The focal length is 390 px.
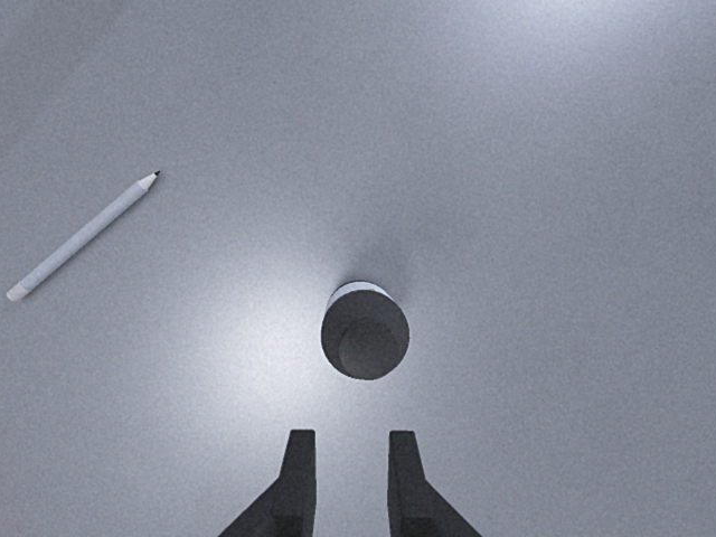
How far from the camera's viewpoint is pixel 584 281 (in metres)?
0.311

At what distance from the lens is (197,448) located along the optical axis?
0.306m

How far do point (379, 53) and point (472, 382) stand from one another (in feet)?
0.871

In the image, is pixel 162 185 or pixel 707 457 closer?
pixel 162 185

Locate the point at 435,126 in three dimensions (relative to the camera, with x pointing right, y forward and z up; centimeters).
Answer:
(5.9, 29.9, 10.9)

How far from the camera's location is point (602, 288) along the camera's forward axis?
31.2 cm

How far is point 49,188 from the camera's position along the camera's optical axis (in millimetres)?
289

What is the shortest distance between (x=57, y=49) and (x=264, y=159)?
174 millimetres

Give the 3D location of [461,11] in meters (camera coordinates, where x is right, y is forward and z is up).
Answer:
(0.078, 0.295, 0.194)

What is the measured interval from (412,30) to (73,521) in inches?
18.51

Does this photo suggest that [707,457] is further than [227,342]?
Yes

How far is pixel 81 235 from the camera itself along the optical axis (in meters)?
0.283

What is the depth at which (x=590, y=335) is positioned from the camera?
0.314 metres

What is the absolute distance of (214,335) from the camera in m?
0.301

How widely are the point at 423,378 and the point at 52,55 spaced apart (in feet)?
1.235

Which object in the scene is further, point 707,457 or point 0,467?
point 707,457

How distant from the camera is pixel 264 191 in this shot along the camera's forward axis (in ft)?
0.973

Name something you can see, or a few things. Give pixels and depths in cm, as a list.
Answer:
- pen (81, 238): 28.4 cm
- bottle (364, 331): 19.5 cm
